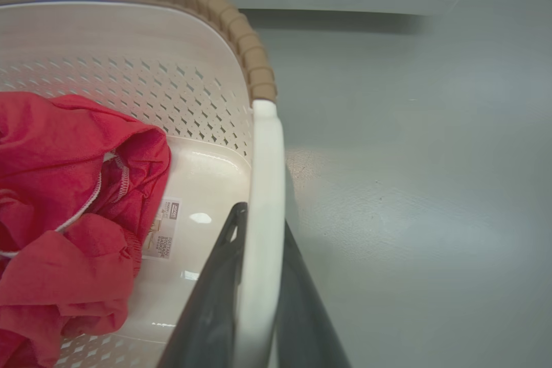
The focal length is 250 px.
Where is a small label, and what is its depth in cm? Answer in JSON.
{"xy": [156, 249], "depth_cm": 22.1}
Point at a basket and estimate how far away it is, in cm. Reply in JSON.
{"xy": [163, 59], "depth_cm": 16.5}
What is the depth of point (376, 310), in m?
0.198
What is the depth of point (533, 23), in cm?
22.9
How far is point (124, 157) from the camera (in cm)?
20.8
